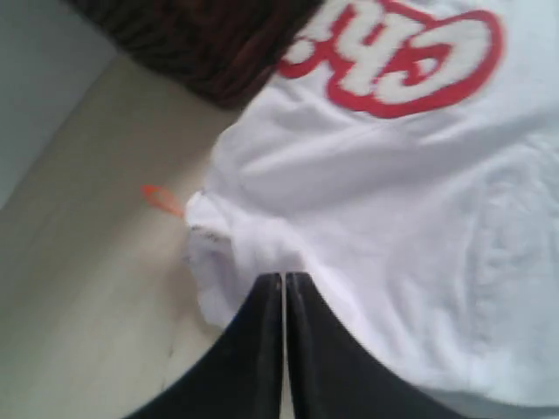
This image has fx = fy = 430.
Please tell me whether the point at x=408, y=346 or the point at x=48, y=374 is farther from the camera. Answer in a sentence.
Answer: Between the point at x=48, y=374 and the point at x=408, y=346, the one that lies farther from the camera is the point at x=48, y=374.
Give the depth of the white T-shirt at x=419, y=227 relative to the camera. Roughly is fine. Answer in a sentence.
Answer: The white T-shirt at x=419, y=227 lies at roughly 235 mm from the camera.
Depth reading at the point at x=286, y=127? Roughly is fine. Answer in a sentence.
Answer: The z-distance from the camera to the point at x=286, y=127 is 286 mm.
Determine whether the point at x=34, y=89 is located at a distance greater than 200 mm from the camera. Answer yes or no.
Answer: Yes.
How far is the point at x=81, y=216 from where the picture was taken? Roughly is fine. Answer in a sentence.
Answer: Relative to the camera, the point at x=81, y=216 sits at a depth of 431 mm.
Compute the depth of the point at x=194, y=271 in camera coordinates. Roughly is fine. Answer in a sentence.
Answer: The range from the camera to the point at x=194, y=271 is 318 mm.
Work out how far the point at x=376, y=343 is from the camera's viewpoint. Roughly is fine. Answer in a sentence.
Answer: The camera is separated from the point at x=376, y=343 by 220 mm.
